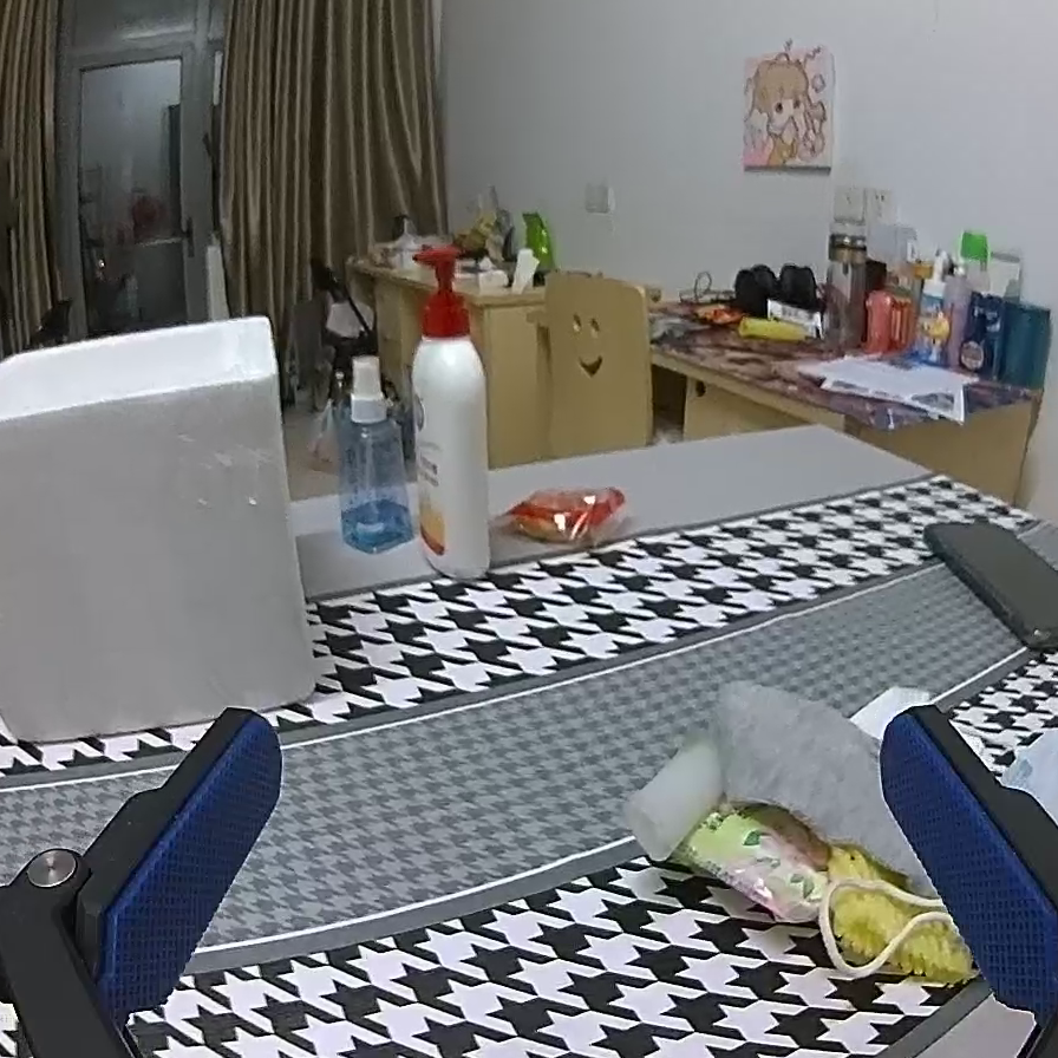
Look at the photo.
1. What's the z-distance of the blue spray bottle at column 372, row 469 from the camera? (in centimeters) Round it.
46 centimeters
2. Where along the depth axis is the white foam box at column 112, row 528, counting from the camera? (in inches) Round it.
10 inches
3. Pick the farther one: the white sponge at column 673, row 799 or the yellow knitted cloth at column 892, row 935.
the white sponge
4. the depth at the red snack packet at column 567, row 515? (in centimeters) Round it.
49 centimeters
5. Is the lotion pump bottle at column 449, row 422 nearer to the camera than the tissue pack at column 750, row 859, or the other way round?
the tissue pack
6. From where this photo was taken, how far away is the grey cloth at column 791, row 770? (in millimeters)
235 millimeters
